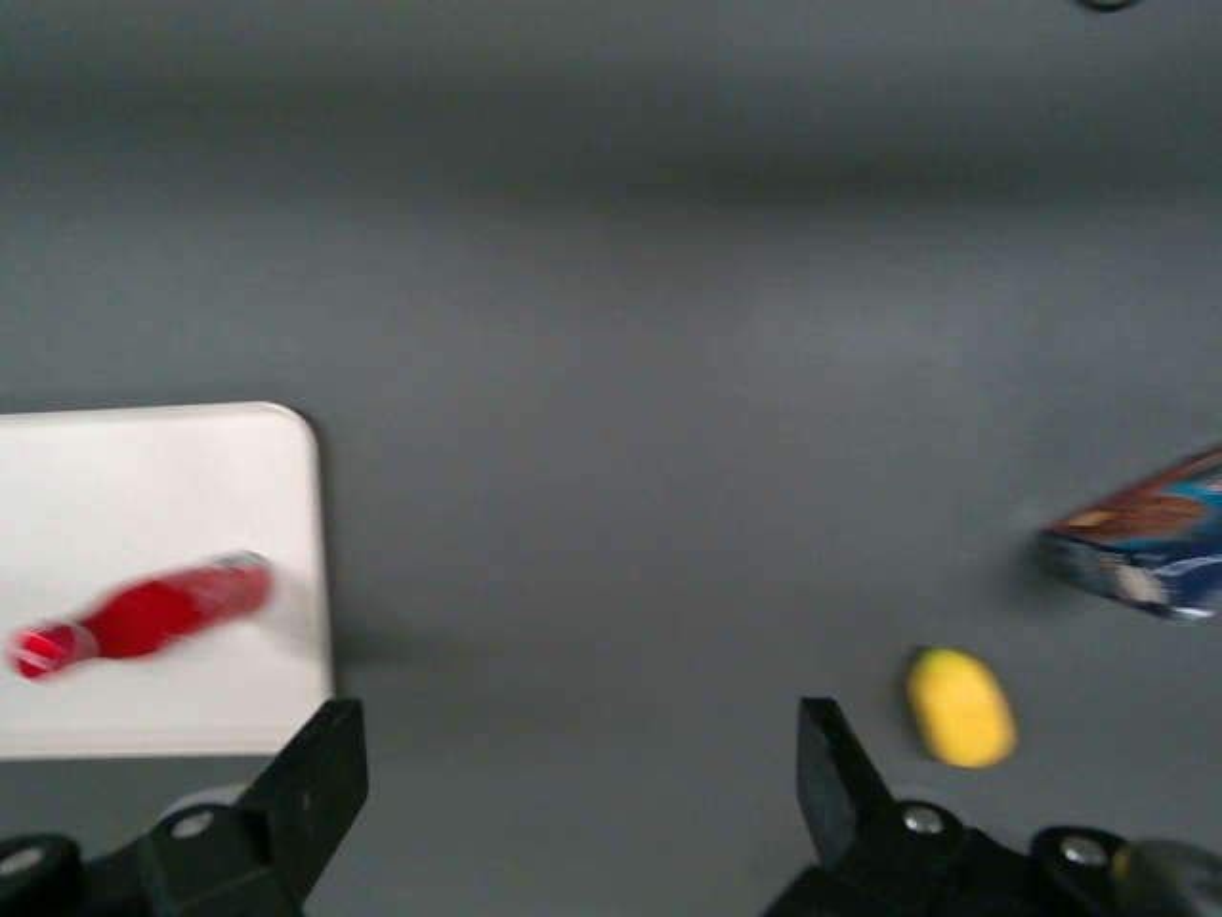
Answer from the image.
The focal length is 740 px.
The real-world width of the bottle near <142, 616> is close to 4.5 centimeters.
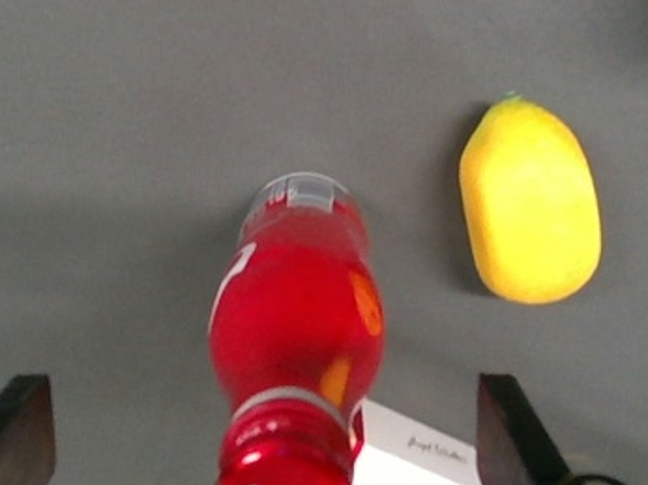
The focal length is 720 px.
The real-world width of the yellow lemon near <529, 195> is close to 4.9 centimeters.
